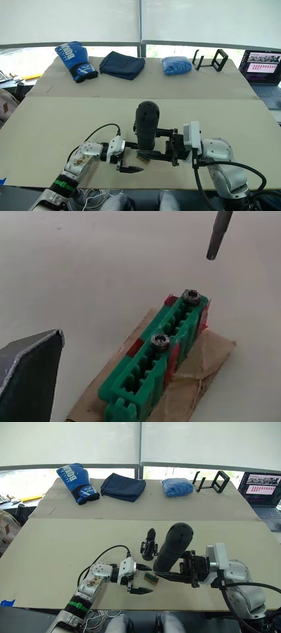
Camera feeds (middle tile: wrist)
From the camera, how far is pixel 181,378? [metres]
Around 0.106 m.
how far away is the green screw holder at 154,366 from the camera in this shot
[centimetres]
Around 9.5 cm.
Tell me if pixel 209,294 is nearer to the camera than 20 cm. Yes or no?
Yes.
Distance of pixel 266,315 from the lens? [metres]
Around 0.127 m.
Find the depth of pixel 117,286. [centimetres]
Around 13.7 cm.
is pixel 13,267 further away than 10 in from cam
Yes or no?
No.
